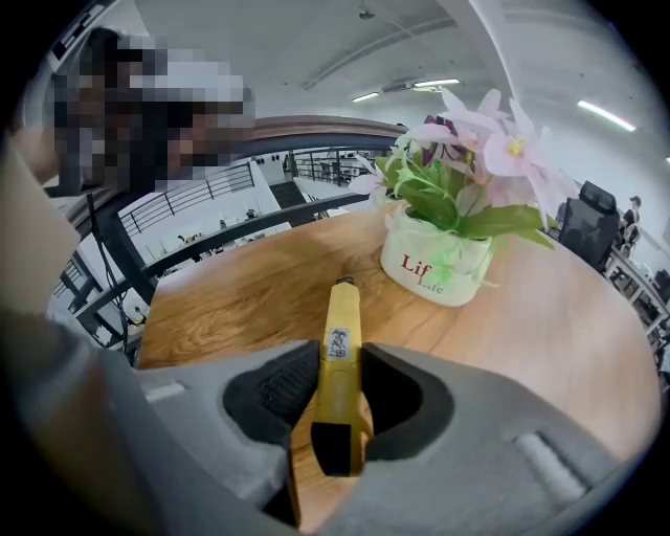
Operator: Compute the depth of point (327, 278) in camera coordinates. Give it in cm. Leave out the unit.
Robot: 20.2
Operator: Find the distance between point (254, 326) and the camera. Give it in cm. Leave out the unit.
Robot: 14.8
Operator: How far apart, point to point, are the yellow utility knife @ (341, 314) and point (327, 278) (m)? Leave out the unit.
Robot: 0.075
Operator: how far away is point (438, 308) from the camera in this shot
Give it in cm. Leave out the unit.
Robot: 16.2
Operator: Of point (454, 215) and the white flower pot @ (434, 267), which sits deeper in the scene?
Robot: white flower pot @ (434, 267)
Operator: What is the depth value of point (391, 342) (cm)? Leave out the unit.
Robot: 13.9
